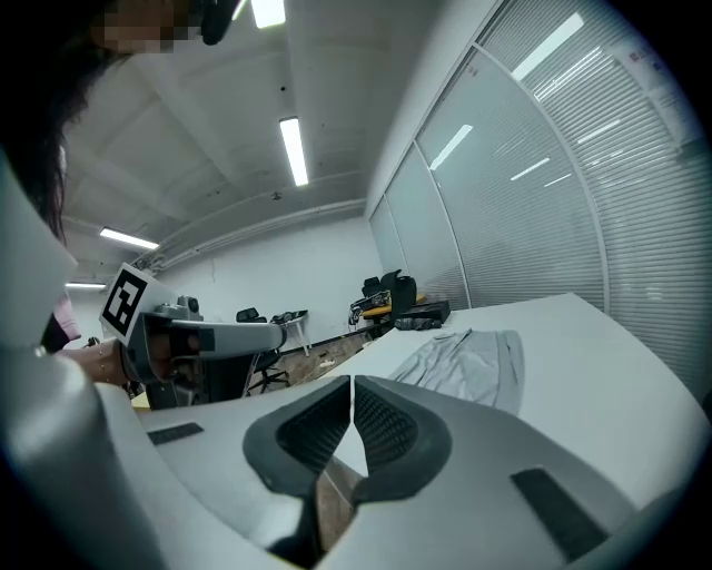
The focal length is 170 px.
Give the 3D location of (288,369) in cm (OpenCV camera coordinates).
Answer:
(-109.9, 128.7, 244.7)

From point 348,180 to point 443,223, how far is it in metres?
2.492

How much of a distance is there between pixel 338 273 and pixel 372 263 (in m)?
0.745

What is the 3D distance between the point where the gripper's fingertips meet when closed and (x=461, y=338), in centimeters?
60.9

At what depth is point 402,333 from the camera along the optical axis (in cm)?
85.3

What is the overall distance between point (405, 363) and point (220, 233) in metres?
4.476

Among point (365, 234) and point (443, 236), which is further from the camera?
point (365, 234)

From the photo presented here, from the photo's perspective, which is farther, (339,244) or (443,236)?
(339,244)

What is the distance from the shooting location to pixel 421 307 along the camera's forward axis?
3.188 feet

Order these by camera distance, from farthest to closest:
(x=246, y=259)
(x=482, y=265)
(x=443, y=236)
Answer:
(x=246, y=259)
(x=443, y=236)
(x=482, y=265)

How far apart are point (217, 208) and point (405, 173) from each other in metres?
3.805

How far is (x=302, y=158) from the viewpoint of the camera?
69.15 inches

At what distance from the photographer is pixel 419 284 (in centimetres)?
221.1

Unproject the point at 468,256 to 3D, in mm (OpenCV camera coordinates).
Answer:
(968, -282, 1279)

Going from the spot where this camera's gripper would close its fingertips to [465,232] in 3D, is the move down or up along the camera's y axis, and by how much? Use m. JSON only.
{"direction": "up", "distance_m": 0.538}

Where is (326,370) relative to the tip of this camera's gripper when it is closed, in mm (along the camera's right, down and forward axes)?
(-411, 1061, 2050)

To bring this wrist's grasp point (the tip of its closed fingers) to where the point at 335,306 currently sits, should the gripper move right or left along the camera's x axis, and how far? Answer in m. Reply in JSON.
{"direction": "left", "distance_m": 0.439}

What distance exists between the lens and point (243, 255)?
3.195 m

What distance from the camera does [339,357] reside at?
250.1cm

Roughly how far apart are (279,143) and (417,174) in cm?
223.0

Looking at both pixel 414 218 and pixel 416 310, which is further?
pixel 414 218

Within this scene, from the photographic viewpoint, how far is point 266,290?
3.246 m

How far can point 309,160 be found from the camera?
2582 mm

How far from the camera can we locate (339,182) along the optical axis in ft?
10.083

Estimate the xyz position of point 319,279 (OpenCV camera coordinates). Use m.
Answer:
(-0.767, -0.190, 3.408)

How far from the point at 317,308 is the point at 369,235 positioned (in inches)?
75.99

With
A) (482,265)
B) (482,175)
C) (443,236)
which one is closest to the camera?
(482,175)
